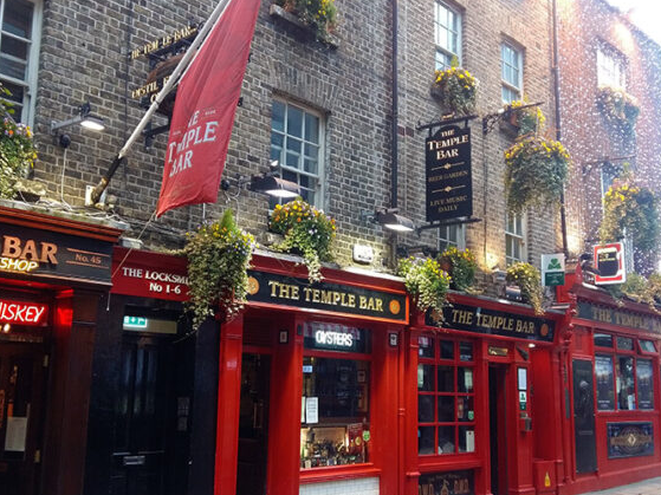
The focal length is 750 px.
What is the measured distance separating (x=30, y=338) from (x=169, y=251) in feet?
6.01

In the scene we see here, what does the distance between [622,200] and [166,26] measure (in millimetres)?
12305

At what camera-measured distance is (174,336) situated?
9.17m

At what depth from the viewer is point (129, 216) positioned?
8565 mm

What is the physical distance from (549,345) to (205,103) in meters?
10.4

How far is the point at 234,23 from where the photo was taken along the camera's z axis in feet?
24.4

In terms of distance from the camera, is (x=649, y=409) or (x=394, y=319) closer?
(x=394, y=319)

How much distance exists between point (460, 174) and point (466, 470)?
16.9 ft

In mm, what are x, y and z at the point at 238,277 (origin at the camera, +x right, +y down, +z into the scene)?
(-1070, 343, 8622)

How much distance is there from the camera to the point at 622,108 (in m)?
19.8

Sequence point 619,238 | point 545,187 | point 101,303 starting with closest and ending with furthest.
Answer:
point 101,303
point 545,187
point 619,238

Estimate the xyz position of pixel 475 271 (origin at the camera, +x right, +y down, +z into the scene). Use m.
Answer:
(2.63, 0.43, 13.56)

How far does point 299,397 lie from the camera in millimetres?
10071

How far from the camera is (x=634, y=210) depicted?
17.6 meters

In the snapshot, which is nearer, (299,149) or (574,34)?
(299,149)

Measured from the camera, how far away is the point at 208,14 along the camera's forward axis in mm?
9816

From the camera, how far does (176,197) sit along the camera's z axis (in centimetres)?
727

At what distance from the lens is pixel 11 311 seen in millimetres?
8098

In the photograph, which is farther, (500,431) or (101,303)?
(500,431)

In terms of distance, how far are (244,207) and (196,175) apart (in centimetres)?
280

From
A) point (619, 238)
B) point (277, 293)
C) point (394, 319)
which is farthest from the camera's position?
point (619, 238)

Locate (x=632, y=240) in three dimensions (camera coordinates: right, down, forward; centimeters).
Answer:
(768, -18, 1921)

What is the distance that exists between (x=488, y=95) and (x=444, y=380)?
5.88 metres
